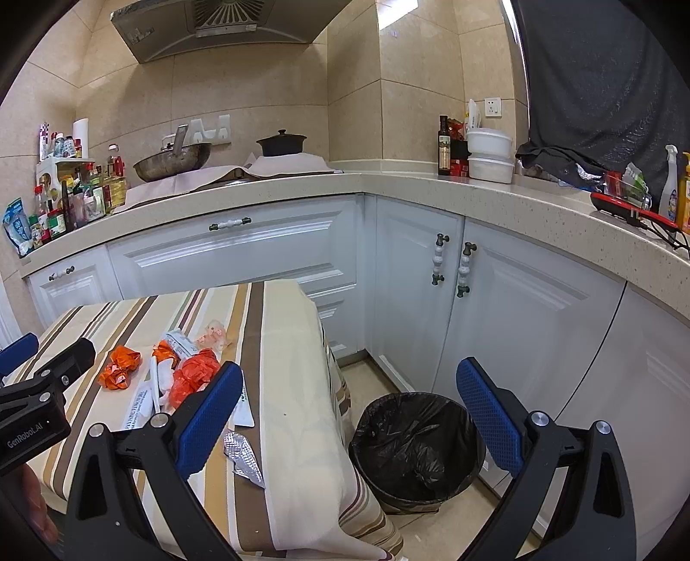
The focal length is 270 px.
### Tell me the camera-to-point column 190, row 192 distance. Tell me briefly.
About 59.7 cm from the camera.

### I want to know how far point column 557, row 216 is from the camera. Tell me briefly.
I'd estimate 27.8 cm.

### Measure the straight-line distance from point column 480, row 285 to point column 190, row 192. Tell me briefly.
roughly 75.4 cm

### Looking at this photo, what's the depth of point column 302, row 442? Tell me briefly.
23.6 cm.

